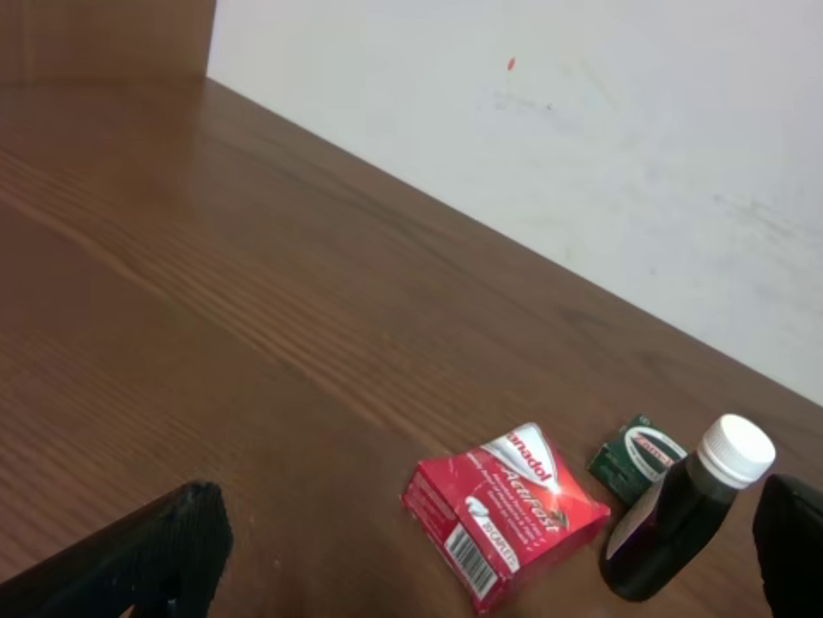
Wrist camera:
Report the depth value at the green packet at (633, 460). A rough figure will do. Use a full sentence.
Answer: Along the camera's viewing axis, the green packet at (633, 460) is 0.36 meters out.
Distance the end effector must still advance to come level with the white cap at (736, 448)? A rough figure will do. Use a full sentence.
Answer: The forward distance from the fingertips along the approach axis to the white cap at (736, 448) is 0.13 meters.
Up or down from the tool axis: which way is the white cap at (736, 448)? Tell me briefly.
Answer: You'd move down.
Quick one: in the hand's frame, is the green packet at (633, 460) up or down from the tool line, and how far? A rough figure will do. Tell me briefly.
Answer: Go 0.17 meters down.
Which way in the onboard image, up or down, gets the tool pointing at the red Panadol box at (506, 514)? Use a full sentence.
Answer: In image space, the end effector points at the red Panadol box at (506, 514) after moving down.
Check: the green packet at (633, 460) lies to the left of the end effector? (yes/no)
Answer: No.
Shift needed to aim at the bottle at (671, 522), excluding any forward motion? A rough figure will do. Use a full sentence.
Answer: Before approaching the bottle at (671, 522), the arm must first move 0.10 meters to the right and 0.14 meters down.
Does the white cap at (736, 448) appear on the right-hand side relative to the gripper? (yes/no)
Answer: Yes.
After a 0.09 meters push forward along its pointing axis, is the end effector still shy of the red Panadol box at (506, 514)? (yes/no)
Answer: Yes.
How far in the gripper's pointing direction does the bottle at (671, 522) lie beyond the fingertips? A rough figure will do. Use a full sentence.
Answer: The remaining forward travel before the fingers are even with the bottle at (671, 522) is 0.13 meters.
